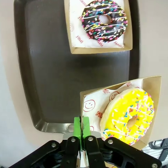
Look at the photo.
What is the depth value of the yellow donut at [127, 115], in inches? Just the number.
6.2

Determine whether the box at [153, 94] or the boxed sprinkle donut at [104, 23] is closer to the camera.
box

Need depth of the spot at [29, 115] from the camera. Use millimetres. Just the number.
364

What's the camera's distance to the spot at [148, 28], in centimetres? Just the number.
26.7

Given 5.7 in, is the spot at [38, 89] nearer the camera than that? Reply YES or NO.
NO

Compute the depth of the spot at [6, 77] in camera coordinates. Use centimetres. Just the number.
32.1

